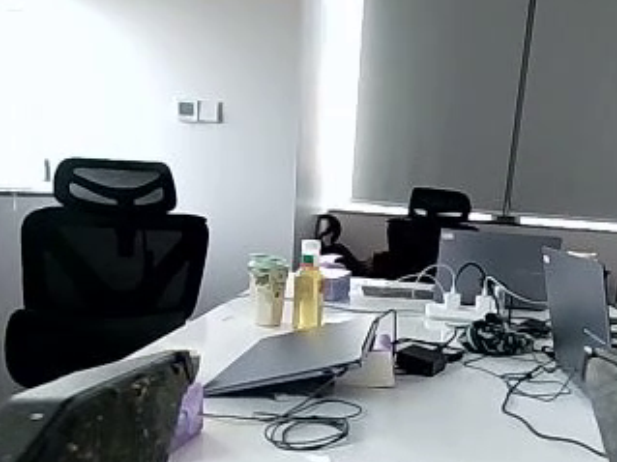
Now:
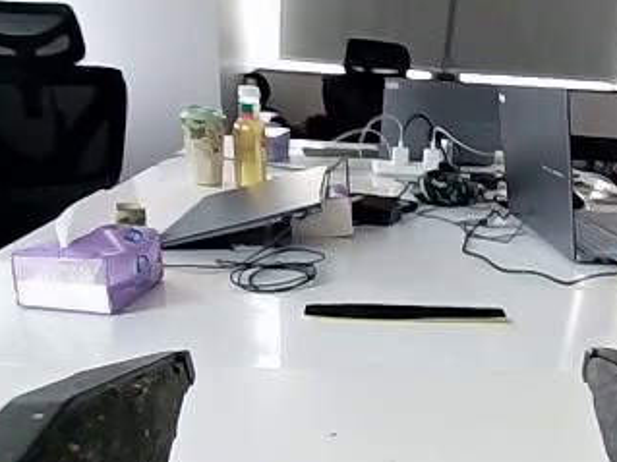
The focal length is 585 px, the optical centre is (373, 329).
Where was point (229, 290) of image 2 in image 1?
[262, 446]
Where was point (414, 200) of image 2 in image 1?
[462, 348]
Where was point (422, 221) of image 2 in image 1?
[466, 372]
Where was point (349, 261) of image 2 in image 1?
[386, 417]
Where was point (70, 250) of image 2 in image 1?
hidden
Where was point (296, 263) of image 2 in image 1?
[332, 418]
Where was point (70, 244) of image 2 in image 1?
hidden
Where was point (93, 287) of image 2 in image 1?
hidden
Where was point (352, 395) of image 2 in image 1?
out of view
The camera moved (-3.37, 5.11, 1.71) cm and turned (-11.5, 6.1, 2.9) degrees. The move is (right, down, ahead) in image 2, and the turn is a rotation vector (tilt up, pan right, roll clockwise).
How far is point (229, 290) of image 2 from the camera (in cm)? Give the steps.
Same point in image 1: (262, 446)
Lens distortion: small
Without the rotation = (262, 446) rotated by (11.5, -6.1, -2.9) degrees = (202, 335)
Disparity in y = 335 - 290 = 45 px
Pixels from centre = 335 - 329 = 6 px
Depth = (focal length · move down - pixels from centre · move ahead) / disparity = (585 · 5.11 - 6 · 1.71) / 45 = (2989.35 - 10.26) / 45 = 2979.09 / 45 = 66.2 cm
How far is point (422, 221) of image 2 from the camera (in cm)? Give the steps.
Same point in image 1: (466, 372)
Lens distortion: small
Without the rotation = (466, 372) rotated by (11.5, -6.1, -2.9) degrees = (402, 251)
Disparity in y = 251 - 221 = 30 px
Pixels from centre = 251 - 329 = -78 px
Depth = (focal length · move down - pixels from centre · move ahead) / disparity = (585 · 5.11 - (-78) · 1.71) / 30 = (2989.35 - (-133.38)) / 30 = 3122.73 / 30 = 104.1 cm
